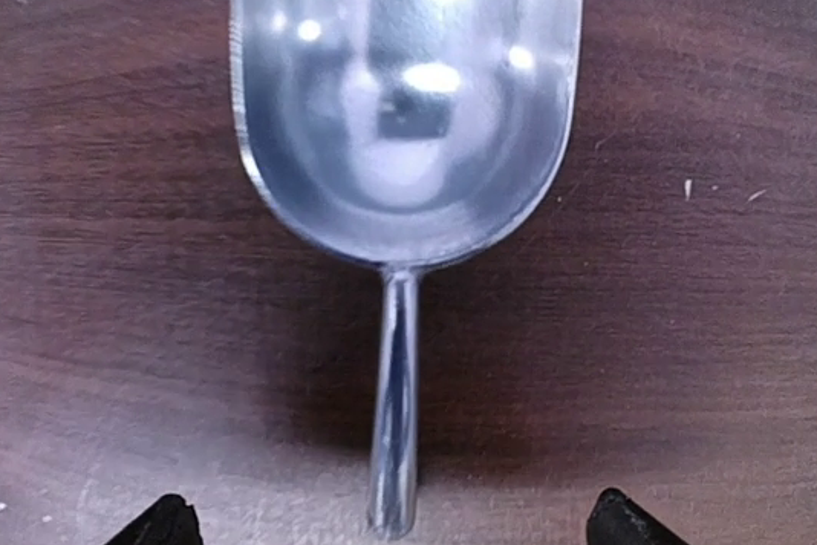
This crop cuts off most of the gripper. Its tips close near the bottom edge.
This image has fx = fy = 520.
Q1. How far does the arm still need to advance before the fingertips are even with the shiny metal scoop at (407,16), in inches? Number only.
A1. 2.2

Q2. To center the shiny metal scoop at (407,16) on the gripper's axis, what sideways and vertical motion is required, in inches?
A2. 0.1 to the right; 3.6 up

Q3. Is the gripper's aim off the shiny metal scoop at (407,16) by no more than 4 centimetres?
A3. no

